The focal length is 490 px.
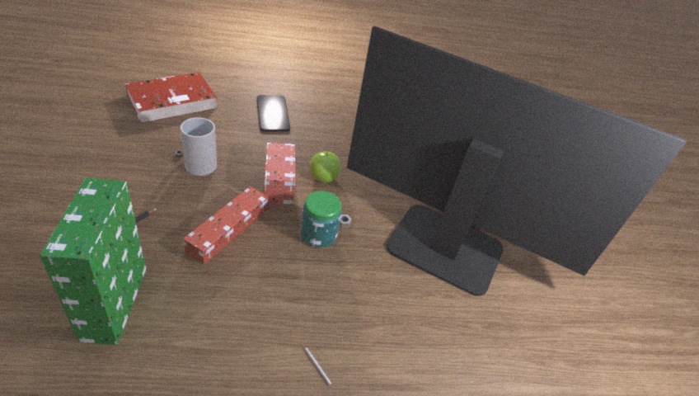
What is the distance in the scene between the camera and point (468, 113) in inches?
32.80

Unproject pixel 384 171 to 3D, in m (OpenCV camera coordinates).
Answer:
(0.071, -0.054, 0.994)

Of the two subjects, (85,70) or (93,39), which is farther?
(93,39)

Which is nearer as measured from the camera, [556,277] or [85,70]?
[556,277]

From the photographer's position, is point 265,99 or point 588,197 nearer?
point 588,197

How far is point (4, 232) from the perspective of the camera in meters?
0.912

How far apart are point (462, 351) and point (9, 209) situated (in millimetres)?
895

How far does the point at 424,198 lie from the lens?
0.985m

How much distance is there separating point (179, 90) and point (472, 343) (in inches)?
36.62

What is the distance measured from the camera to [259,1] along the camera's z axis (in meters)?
1.804

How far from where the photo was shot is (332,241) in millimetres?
993

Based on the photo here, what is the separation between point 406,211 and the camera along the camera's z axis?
1107 millimetres

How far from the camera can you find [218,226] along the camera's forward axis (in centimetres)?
94.5

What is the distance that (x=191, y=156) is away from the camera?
1059 mm

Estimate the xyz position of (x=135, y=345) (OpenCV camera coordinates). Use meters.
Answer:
(-0.344, 0.237, 0.791)

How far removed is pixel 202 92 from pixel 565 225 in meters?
0.918

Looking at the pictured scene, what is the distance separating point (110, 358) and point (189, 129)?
50.7 centimetres
